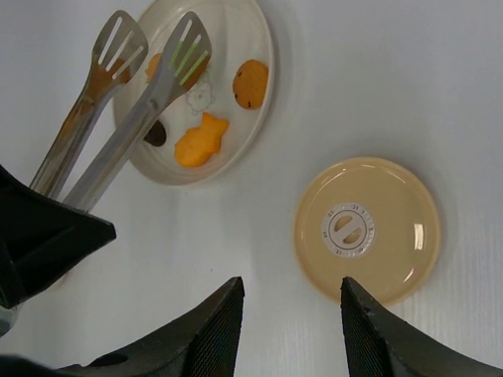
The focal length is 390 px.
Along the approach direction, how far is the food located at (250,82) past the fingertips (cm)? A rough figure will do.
It's 24 cm.

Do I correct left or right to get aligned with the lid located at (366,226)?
Right, judging by the image.

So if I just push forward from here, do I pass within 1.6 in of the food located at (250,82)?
Nope

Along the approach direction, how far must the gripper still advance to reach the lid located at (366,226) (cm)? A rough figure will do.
11 cm or so.

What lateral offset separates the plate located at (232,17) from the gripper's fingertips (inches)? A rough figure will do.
2 in left or so.

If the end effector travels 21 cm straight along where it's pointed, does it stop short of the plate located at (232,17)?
Yep

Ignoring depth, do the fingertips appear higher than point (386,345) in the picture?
Yep.

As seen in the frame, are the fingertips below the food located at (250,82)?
Yep.

